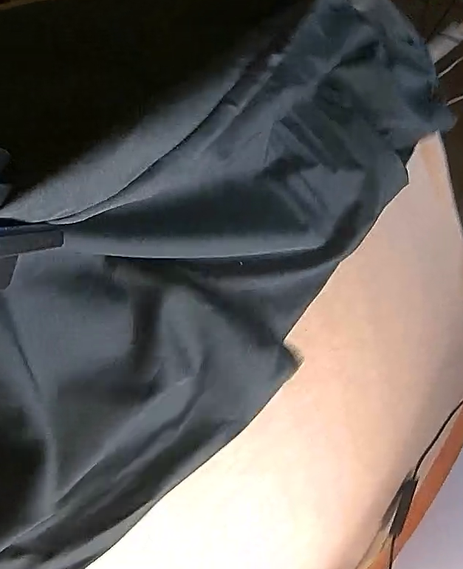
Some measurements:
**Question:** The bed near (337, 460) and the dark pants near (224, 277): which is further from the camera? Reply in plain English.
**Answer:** It's the bed.

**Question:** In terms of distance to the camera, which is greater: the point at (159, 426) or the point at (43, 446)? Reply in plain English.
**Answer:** The point at (159, 426) is the farther one.

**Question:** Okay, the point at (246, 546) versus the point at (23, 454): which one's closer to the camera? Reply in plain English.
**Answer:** Closer: the point at (23, 454)

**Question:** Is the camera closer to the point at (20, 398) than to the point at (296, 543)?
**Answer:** Yes

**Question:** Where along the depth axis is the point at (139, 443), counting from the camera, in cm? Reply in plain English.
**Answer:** Its depth is about 19.5cm.

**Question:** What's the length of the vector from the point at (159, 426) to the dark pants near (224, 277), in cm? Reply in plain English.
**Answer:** My estimate is 7.5cm.

